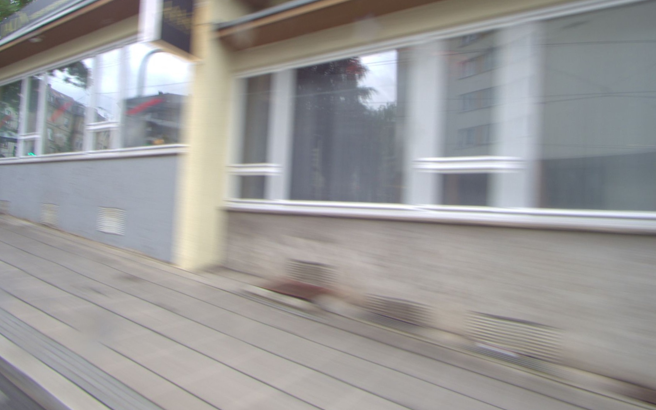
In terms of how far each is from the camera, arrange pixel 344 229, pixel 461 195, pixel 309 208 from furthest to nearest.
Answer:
pixel 309 208 → pixel 344 229 → pixel 461 195

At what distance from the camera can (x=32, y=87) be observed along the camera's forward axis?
10.7m

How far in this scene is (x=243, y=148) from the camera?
699 centimetres

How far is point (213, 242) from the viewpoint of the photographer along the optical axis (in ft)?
21.4

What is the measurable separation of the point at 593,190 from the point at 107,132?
8.50m

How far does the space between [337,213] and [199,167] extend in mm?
2444

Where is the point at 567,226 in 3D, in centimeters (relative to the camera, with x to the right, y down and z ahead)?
(257, 23, 418)

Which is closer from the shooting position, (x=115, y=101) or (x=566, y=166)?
(x=566, y=166)

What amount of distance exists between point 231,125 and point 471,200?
13.7 feet

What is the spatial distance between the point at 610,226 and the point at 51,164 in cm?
1055

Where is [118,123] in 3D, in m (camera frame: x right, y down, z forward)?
(-4.31, -1.61, 7.71)

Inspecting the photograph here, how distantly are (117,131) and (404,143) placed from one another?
586 centimetres

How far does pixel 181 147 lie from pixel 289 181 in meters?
2.31

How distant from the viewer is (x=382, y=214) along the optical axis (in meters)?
5.20

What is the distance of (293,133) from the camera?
650cm

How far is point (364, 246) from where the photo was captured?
523 centimetres

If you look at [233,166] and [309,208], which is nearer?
[309,208]

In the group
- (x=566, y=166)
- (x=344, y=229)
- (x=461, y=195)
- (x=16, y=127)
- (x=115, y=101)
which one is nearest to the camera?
(x=566, y=166)

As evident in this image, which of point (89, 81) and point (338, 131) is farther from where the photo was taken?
point (89, 81)

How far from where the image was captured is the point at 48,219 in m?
8.75

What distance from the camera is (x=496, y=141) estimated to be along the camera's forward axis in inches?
192

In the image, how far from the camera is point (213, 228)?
649cm

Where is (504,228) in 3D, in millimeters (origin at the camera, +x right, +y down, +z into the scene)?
(2047, 260, 4487)
